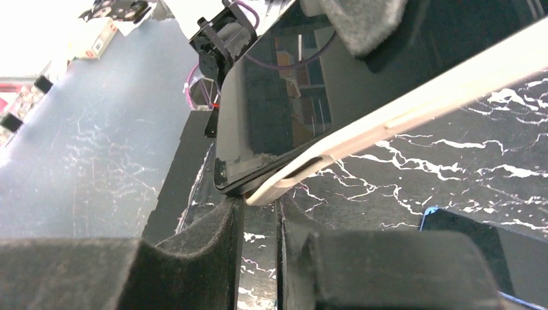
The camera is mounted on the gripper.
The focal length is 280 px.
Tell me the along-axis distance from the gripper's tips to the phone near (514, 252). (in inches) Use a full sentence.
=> Along the gripper's pointing direction, the phone near (514, 252) lies ahead of the fingertips by 1.0 in.
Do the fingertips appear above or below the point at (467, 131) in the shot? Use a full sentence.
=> The fingertips appear below the point at (467, 131) in the shot.
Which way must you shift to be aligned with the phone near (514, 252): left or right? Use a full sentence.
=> Relative to the end effector, the phone near (514, 252) falls on the right.
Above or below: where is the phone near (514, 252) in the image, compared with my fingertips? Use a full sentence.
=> The phone near (514, 252) appears below the fingertips in the image.
